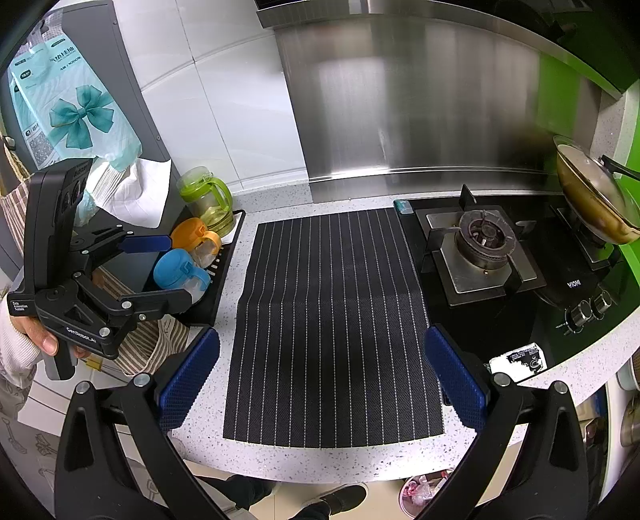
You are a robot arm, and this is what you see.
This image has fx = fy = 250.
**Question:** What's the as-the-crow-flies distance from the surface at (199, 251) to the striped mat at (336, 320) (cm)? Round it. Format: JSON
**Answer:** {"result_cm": 30}

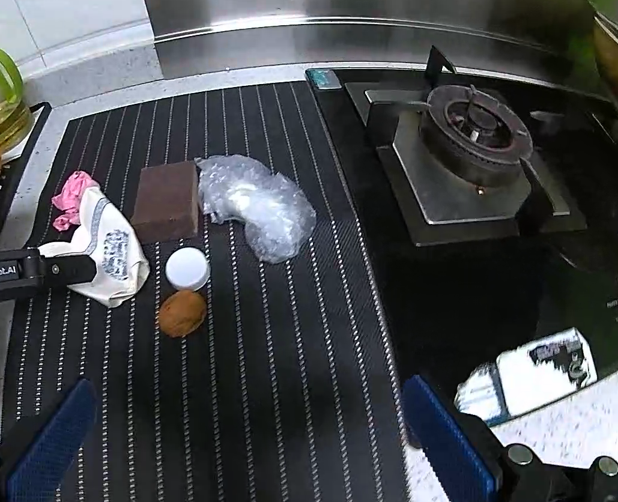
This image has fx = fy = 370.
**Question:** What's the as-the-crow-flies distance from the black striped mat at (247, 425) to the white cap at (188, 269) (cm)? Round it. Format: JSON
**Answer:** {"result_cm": 12}

